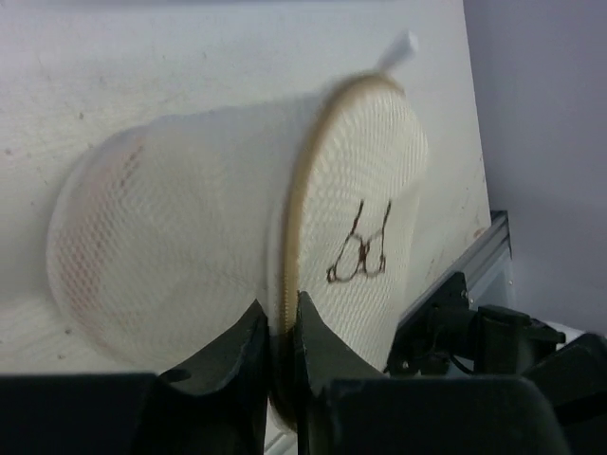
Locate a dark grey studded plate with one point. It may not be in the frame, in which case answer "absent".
absent

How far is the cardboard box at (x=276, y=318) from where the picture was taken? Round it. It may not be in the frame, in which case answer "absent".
absent

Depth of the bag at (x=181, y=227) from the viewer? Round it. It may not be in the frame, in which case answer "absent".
19 centimeters

